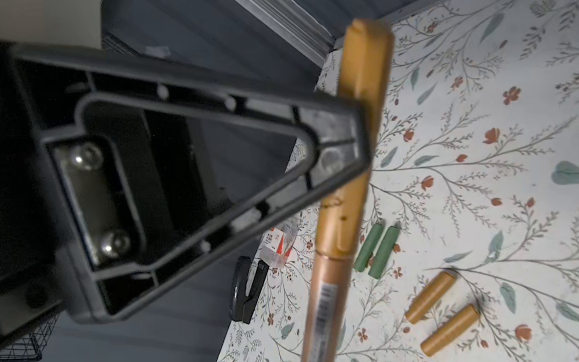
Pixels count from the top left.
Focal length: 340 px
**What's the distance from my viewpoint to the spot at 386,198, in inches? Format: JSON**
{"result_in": 15.6}

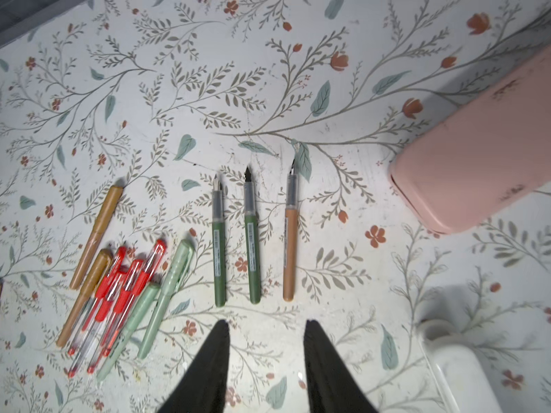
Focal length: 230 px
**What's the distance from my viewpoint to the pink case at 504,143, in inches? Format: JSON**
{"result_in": 6.1}

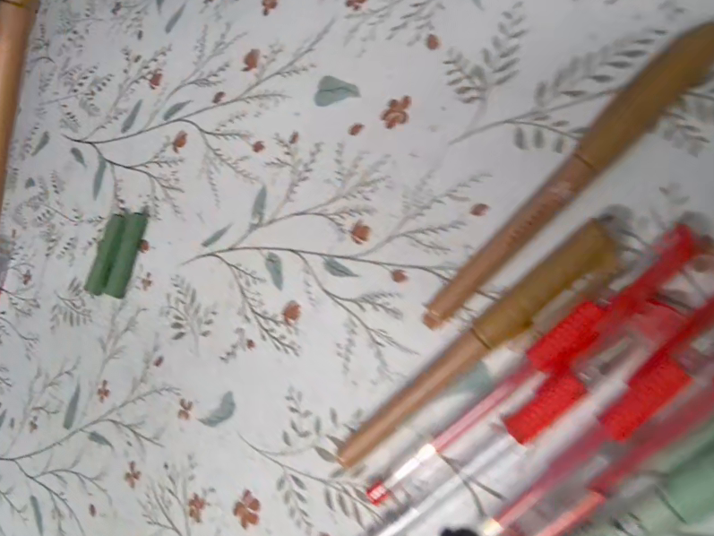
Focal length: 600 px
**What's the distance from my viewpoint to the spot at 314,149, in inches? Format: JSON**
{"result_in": 13.3}

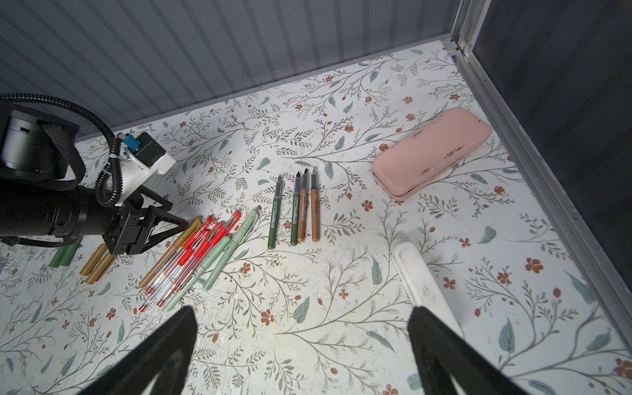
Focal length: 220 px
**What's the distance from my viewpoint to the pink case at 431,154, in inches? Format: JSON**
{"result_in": 12.4}

